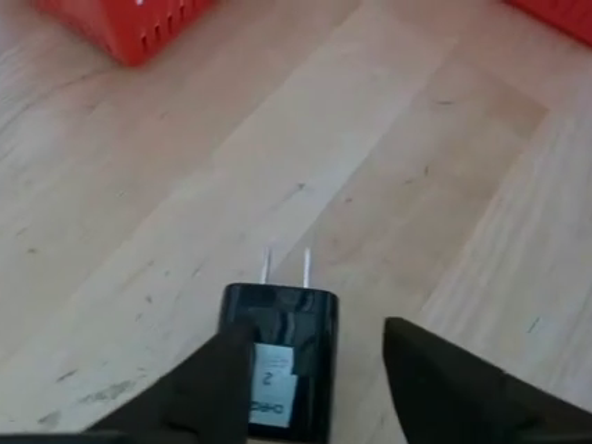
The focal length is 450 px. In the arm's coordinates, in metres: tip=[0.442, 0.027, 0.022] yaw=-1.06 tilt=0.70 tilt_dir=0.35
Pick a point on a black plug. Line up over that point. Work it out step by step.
Black plug: pixel (277, 364)
Going straight down, the gripper lands at: (315, 332)
Error right in the picture ≈ -0.010 m
Error up in the picture ≈ -0.008 m
Picture right, in the arm's axes = (cos(yaw), sin(yaw)) = (cos(-1.06), sin(-1.06)) = (0.489, -0.872)
Picture up, in the arm's axes = (-sin(yaw), cos(yaw)) = (0.872, 0.489)
Move = error right · picture right + error up · picture up = -0.010 · (0.489, -0.872) + (-0.008) · (0.872, 0.489) = (-0.012, 0.005) m
New position = tip + move = (0.442, 0.027) + (-0.012, 0.005) = (0.430, 0.032) m
Distance to move = √((-0.012)² + 0.005²) = 0.013 m
Lined up already (within 0.02 m)? 0.013 < 0.02, so yes
